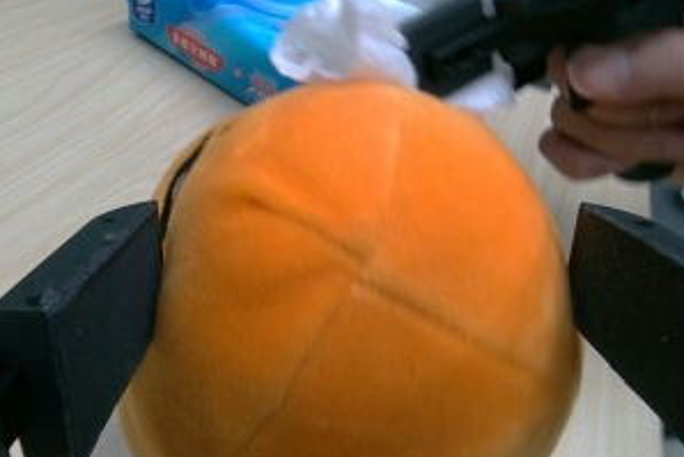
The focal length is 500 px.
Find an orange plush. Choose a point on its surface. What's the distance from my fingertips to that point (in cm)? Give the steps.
Where the fingertips would meet: at (363, 228), depth ≈ 11.4 cm
Orange plush: at (363, 350), depth ≈ 7.7 cm
Ahead = object depth − fingertip depth = 7.7 − 11.4 = -3.7 cm
Right of the fingertips ≈ -0.3 cm
Down from the fingertips ≈ 1.6 cm
Straight-line distance = √(ahead² + right² + down²) = √((-3.7)² + (-0.3)² + 1.6²) = 4.0 cm
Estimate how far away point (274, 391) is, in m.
0.077
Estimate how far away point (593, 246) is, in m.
0.089
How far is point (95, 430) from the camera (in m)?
0.069
